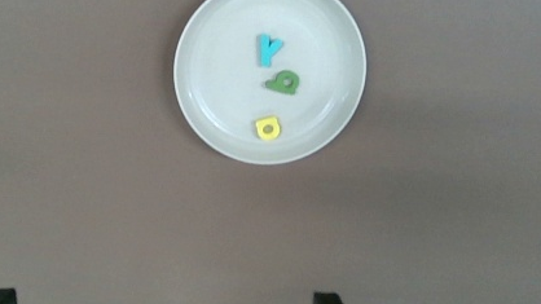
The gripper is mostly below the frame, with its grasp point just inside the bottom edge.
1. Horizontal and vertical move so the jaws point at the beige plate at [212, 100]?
1.0 in to the right, 1.5 in up
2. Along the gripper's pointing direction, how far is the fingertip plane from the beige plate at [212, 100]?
15.2 in
